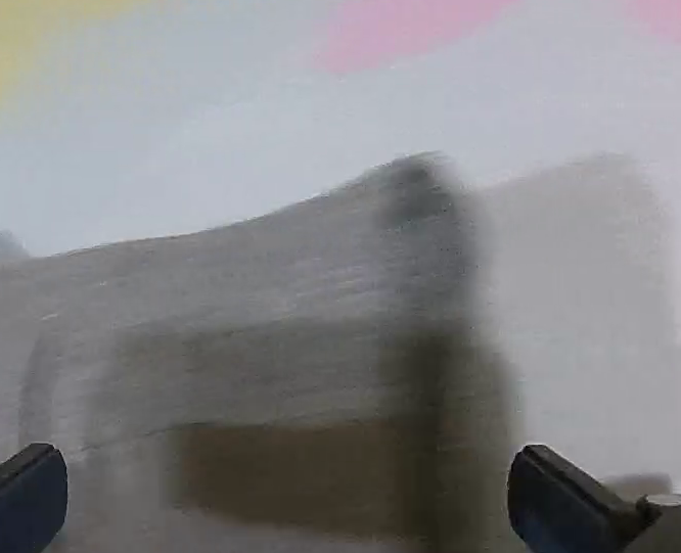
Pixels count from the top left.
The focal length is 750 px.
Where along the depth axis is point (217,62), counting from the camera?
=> 11.6 inches.
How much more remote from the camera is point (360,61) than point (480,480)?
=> 3.3 inches.
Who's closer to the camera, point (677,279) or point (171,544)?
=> Point (677,279).
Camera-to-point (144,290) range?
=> 9.8 inches.
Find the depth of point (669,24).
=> 7.8 inches.
